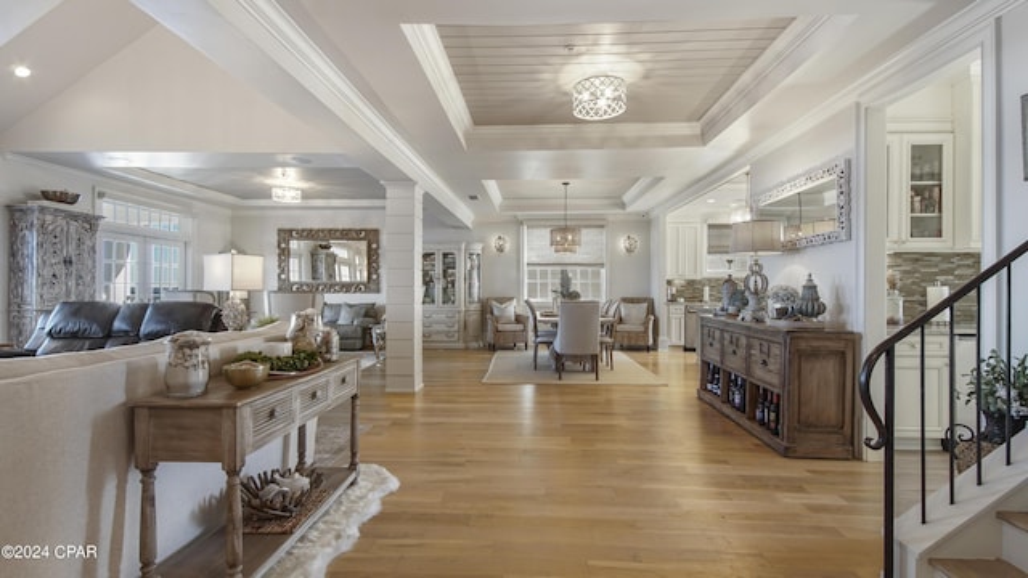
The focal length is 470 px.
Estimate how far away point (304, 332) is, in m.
2.46
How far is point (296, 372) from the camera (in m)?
2.06
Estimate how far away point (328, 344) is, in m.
2.56
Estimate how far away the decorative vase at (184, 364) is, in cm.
163.8
